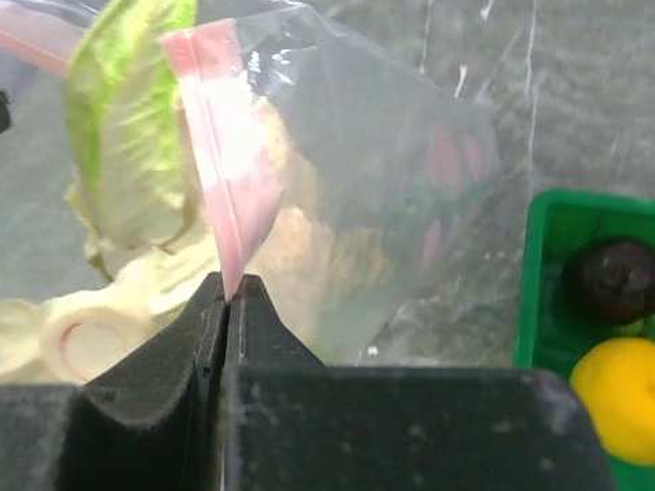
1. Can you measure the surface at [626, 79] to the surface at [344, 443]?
59.9 centimetres
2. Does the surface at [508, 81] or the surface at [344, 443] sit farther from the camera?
The surface at [508, 81]
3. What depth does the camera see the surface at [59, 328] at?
16.8 centimetres
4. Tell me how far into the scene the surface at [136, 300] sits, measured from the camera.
17.0 centimetres
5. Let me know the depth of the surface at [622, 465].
43.5 centimetres
